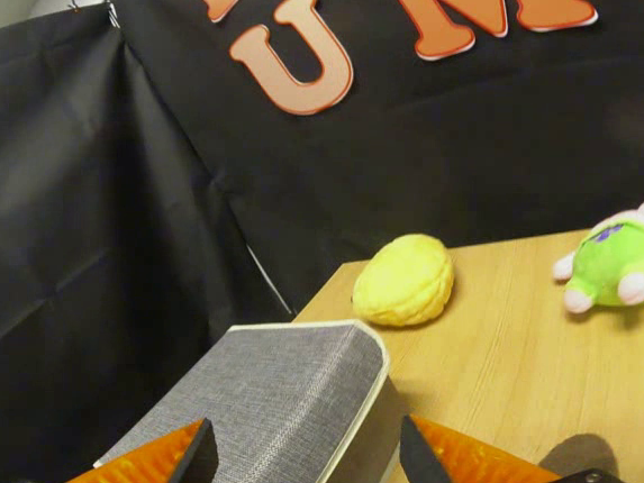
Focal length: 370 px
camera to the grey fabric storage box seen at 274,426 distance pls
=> It's about 0.263 m away.
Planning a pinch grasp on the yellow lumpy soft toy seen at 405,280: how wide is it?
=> Maybe 0.155 m.
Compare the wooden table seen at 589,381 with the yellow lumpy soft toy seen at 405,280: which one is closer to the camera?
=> Going with the wooden table.
